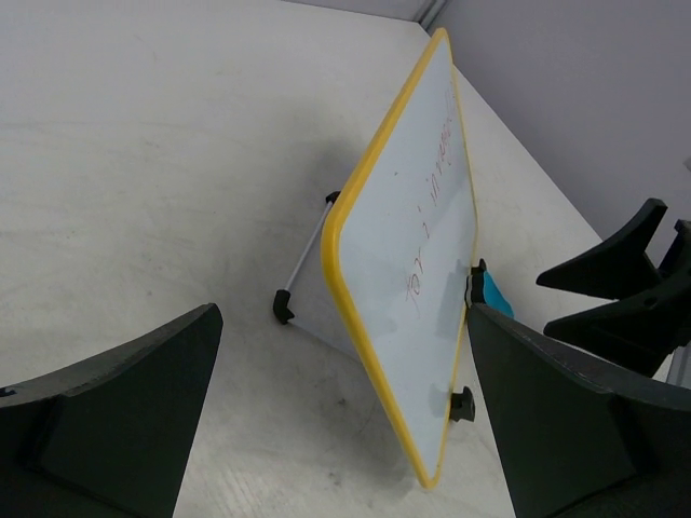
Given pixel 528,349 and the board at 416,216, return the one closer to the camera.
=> The nearer one is pixel 528,349.
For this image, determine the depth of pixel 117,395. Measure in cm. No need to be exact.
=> That's 8 centimeters.
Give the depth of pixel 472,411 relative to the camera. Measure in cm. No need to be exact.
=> It's 32 centimeters away.
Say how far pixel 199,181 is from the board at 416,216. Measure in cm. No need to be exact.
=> Approximately 18 centimeters.
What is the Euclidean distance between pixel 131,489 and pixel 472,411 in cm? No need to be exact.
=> roughly 28 centimeters
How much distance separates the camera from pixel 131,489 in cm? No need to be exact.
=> Pixel 131,489 sits about 9 centimeters away.
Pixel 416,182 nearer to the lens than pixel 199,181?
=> Yep.
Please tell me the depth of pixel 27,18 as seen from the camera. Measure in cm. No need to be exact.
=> Looks like 34 centimeters.
